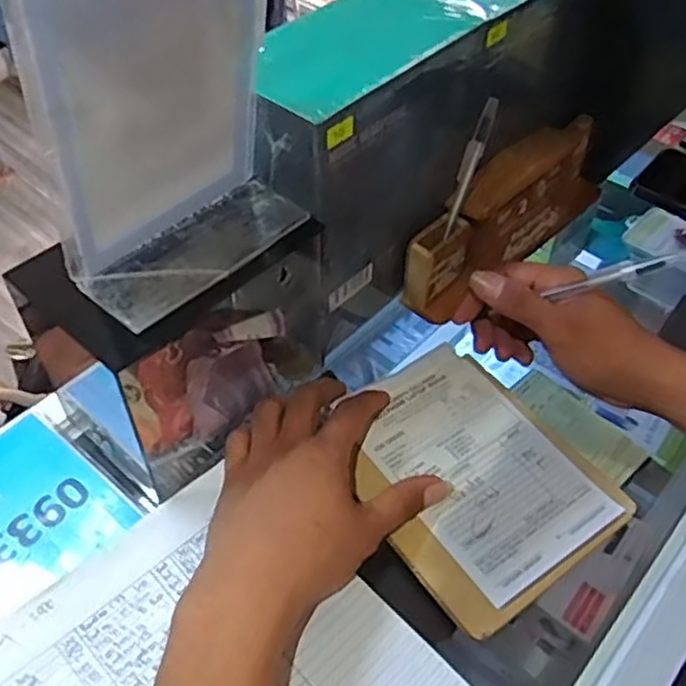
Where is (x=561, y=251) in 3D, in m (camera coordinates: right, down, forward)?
(0.305, -0.128, 1.005)

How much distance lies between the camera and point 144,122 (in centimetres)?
34.3

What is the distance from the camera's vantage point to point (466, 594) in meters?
0.408

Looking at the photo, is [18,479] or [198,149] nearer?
[198,149]

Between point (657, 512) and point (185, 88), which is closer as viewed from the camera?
point (185, 88)

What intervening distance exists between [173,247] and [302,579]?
0.192 m

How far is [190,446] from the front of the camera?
18.03 inches

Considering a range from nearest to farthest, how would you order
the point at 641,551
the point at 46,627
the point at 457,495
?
the point at 46,627, the point at 457,495, the point at 641,551

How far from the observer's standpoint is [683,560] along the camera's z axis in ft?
1.402

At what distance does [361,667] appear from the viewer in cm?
38.1

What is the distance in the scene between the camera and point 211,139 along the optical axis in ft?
1.286

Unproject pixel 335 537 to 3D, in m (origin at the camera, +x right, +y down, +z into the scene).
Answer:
(-0.004, 0.103, 0.380)

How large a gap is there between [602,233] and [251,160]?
0.690 m

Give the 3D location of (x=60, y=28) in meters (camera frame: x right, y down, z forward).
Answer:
(-0.108, -0.121, 0.276)

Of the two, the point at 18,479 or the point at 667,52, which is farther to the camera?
the point at 667,52

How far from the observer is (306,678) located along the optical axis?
37.7 centimetres

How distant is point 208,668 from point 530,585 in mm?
190

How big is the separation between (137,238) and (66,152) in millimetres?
93

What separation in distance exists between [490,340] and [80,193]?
0.299 meters

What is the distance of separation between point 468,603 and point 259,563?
0.130 metres

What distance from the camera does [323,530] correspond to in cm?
37.8

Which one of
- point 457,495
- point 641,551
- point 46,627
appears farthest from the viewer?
point 641,551

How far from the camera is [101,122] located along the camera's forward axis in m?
0.321
